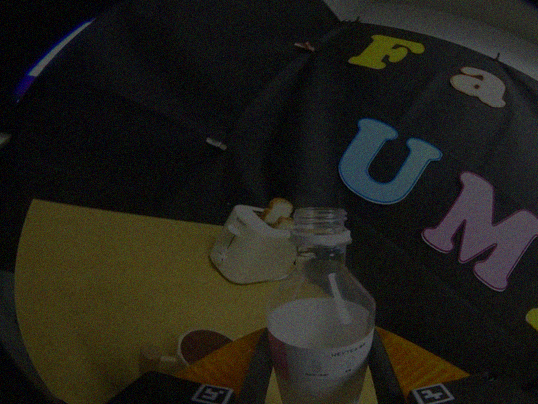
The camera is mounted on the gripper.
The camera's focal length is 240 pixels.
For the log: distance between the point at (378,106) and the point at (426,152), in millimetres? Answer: About 287 mm
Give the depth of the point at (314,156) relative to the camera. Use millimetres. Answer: About 891 mm
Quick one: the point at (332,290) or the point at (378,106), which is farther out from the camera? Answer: The point at (378,106)
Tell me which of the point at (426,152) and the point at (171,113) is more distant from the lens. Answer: The point at (171,113)
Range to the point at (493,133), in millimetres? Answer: About 506 mm
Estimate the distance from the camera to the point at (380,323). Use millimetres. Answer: About 615 mm
